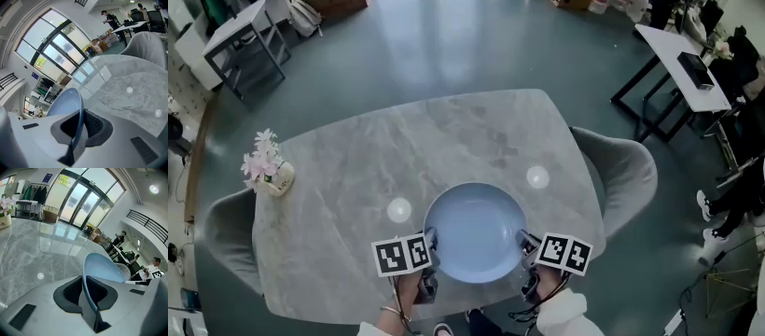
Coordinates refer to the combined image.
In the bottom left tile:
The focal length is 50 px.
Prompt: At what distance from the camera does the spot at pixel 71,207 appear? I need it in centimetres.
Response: 199.9 centimetres

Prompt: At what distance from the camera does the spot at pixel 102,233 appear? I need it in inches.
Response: 117.0 inches

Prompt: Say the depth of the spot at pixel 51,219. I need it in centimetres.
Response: 176.8 centimetres

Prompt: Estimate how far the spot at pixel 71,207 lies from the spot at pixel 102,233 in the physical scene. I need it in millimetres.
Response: 2392 millimetres

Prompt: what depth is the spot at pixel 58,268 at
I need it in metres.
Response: 0.173 metres

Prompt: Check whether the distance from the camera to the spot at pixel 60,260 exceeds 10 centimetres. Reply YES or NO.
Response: YES

